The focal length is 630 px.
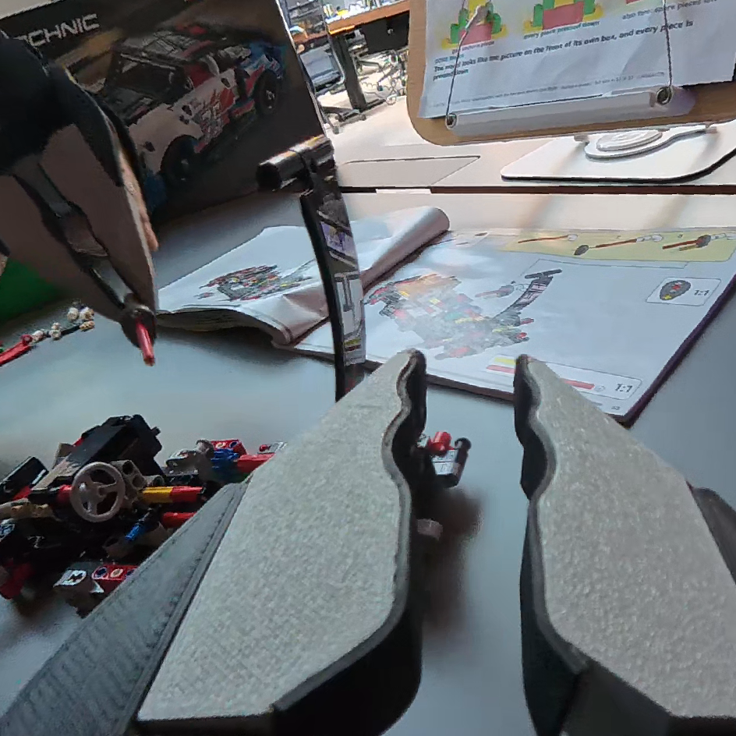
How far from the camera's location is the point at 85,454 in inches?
11.57

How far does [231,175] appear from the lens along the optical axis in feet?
3.08

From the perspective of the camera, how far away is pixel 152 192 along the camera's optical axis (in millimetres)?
938

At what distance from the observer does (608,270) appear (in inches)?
15.09

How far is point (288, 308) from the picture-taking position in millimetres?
457

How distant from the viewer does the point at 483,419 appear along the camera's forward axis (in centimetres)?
30.2

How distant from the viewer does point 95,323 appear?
642mm

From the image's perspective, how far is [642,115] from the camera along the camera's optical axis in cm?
43.9

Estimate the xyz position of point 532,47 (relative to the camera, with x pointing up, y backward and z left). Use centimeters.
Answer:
(25.4, -51.4, -13.8)

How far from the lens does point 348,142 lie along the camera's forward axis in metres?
4.38

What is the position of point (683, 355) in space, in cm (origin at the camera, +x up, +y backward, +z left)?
(0.6, -28.8, -15.6)
